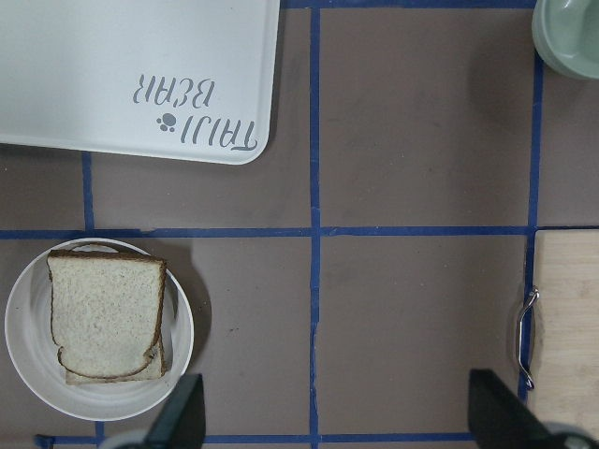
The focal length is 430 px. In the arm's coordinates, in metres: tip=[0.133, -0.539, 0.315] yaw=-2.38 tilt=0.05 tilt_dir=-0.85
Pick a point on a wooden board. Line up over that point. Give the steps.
Wooden board: at (564, 397)
Where the gripper would land: (313, 264)
Offset right in the picture ≈ 0.279 m
Offset up in the picture ≈ -0.153 m
Picture right, in the arm's axes = (cos(yaw), sin(yaw)) = (cos(-2.38), sin(-2.38)) = (-0.724, -0.690)
Picture up, in the arm's axes = (-sin(yaw), cos(yaw)) = (0.690, -0.724)
Move = offset right * picture right + offset up * picture up = 0.279 * (-0.724, -0.690) + (-0.153) * (0.690, -0.724) = (-0.308, -0.082) m
New position = tip + move = (0.133, -0.539) + (-0.308, -0.082) = (-0.175, -0.621) m
Distance to move = sqrt((-0.308)^2 + (-0.082)^2) = 0.319 m
Already lined up (within 0.02 m)? 0.319 >= 0.02, so no
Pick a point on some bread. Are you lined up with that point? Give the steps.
Bread: at (107, 294)
Where the gripper would land: (313, 264)
Offset right in the picture ≈ -0.211 m
Offset up in the picture ≈ -0.021 m
Picture right, in the arm's axes = (cos(yaw), sin(yaw)) = (cos(-2.38), sin(-2.38)) = (-0.724, -0.690)
Picture up, in the arm's axes = (-sin(yaw), cos(yaw)) = (0.690, -0.724)
Move = offset right * picture right + offset up * picture up = -0.211 * (-0.724, -0.690) + (-0.021) * (0.690, -0.724) = (0.138, 0.161) m
New position = tip + move = (0.133, -0.539) + (0.138, 0.161) = (0.271, -0.378) m
Distance to move = sqrt(0.138^2 + 0.161^2) = 0.212 m
Lined up (within 0.02 m)? 0.212 >= 0.02, so no
